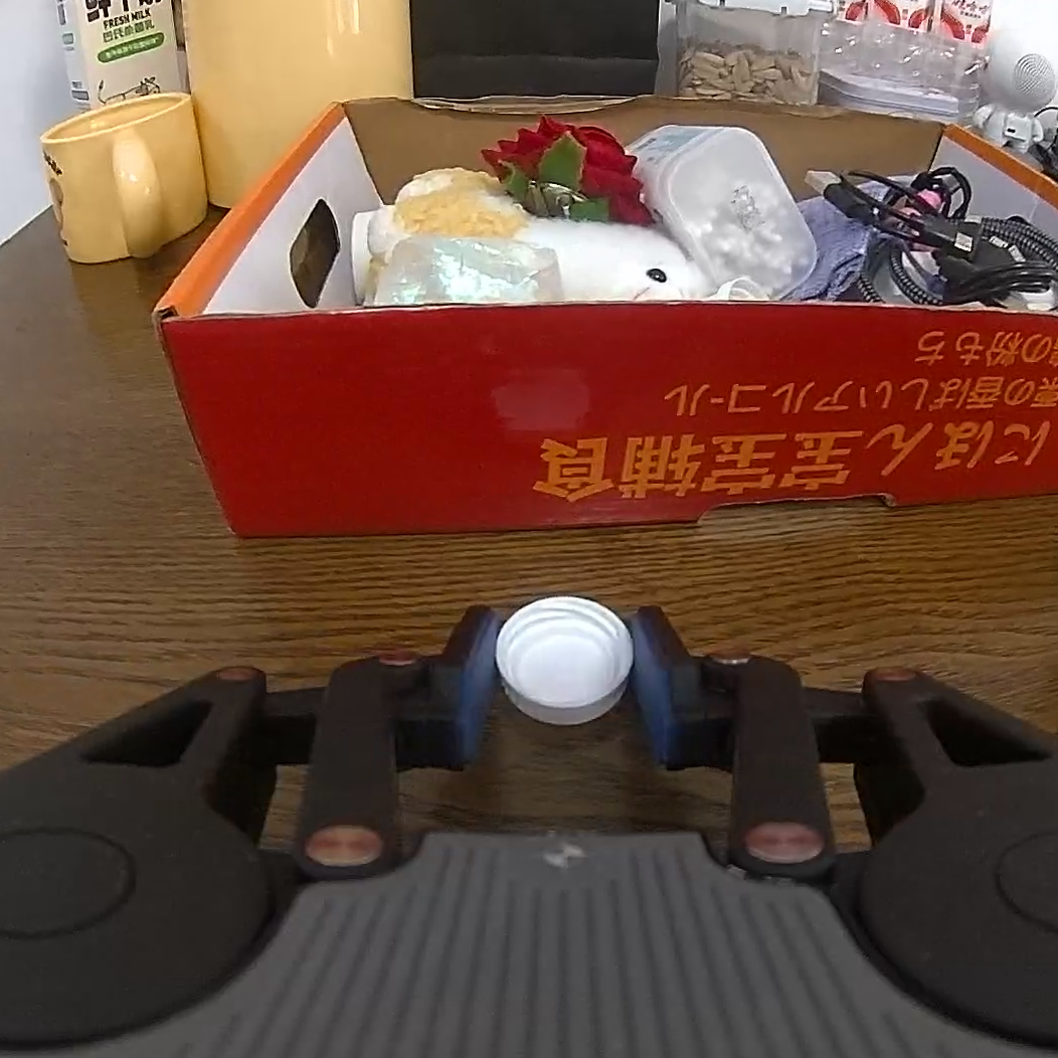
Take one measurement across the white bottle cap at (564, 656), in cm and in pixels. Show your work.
True span ≈ 2.6 cm
Endpoints: (564, 596), (564, 725)
Apparent span = 725 - 596 = 129 px
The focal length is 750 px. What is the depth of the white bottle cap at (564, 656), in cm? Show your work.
Distance from the camera = focal length · true span / apparent span = 750 · 2.6 / 129 = 15.1 cm
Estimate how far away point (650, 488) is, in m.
0.20
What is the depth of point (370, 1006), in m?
0.04
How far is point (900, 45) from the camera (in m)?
0.54
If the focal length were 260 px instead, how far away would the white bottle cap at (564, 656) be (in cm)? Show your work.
Distance from the camera = focal length · true span / apparent span = 260 · 2.6 / 129 = 5.2 cm
